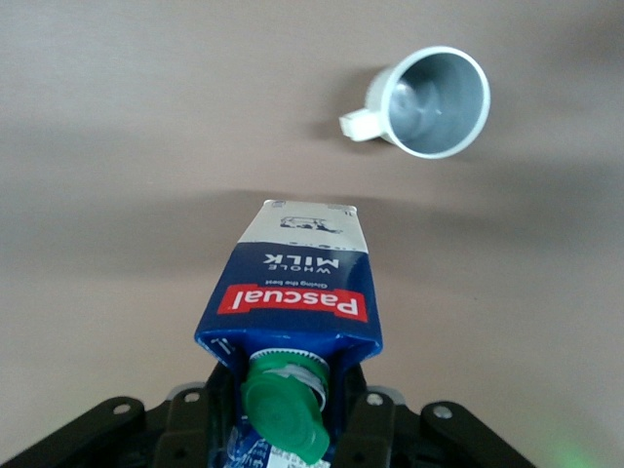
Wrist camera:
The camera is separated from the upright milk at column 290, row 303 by 5.9 inches.
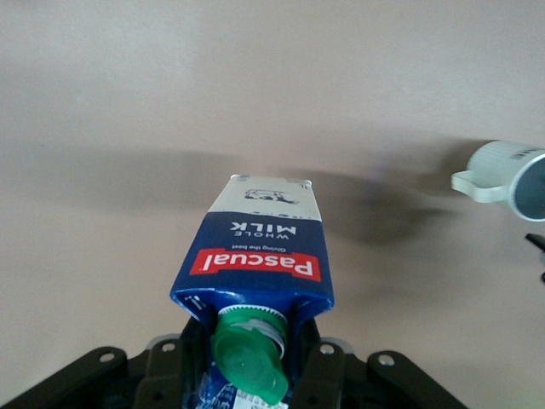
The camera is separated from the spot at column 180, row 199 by 18.2 inches.
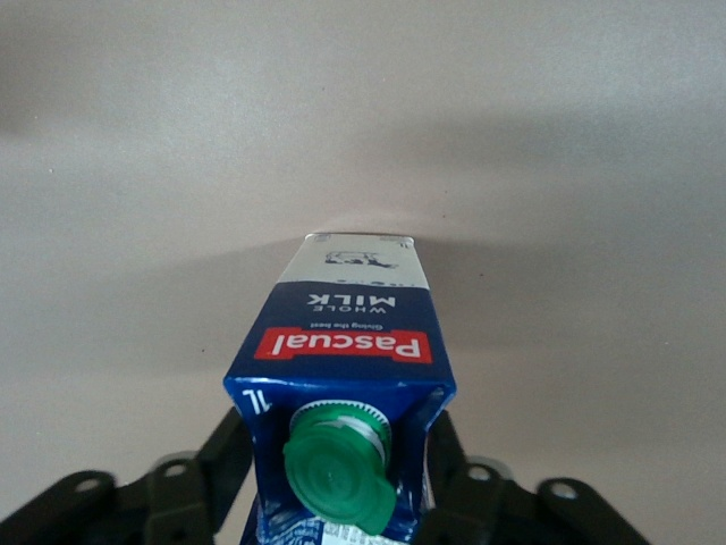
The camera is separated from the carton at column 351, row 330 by 6.0 inches.
